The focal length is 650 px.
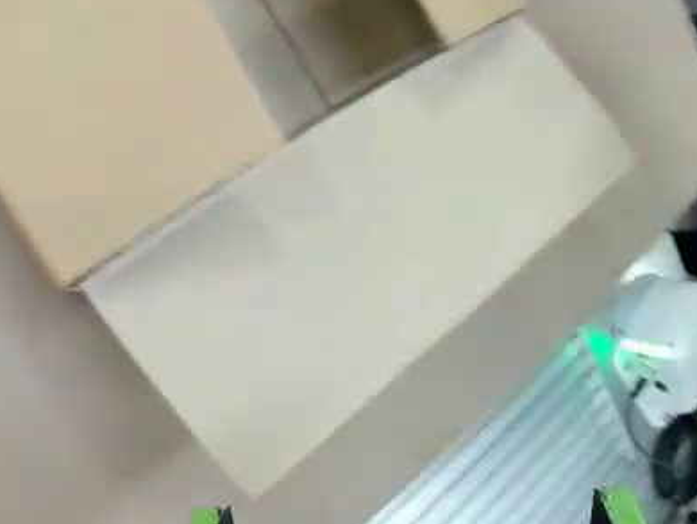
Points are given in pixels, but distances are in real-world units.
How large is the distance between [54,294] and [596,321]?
2.117 ft

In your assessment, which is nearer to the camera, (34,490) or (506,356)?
(34,490)

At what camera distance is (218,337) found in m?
0.307

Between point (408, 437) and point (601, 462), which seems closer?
point (408, 437)

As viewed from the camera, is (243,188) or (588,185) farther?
(588,185)

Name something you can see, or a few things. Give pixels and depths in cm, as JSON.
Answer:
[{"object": "box", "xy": [329, 222], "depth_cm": 34.2}]

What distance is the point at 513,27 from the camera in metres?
0.425

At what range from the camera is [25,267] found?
367 millimetres

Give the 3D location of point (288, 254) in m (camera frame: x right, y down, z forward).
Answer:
(-0.030, -0.004, 0.330)

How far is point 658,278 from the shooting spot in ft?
2.586

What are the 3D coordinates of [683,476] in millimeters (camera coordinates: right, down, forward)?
(515, 320, 866)

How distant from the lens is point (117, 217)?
281 millimetres

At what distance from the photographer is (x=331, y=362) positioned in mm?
319

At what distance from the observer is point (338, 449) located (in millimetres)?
466

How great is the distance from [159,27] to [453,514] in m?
0.591

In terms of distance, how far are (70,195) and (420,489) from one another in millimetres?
512

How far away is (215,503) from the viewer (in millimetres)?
419

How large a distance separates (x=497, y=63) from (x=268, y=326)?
0.766ft
